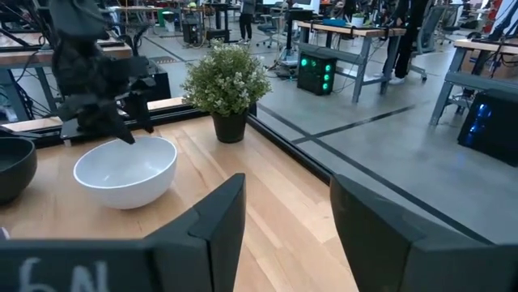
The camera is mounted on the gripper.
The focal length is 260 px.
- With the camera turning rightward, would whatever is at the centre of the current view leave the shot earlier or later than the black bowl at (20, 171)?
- Later.
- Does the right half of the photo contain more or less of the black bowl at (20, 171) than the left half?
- Less.
